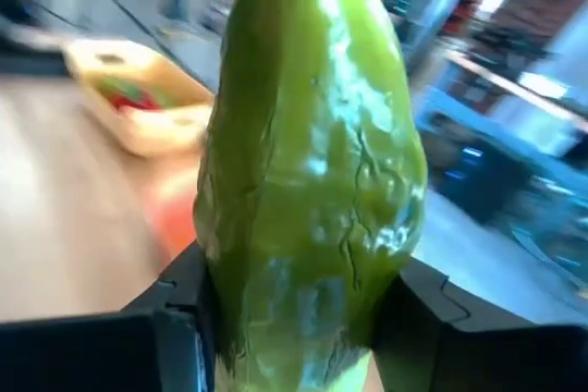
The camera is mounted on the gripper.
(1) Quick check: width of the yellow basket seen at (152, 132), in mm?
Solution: About 245 millimetres.
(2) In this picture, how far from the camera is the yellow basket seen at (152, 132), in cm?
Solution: Depth: 46.9 centimetres.
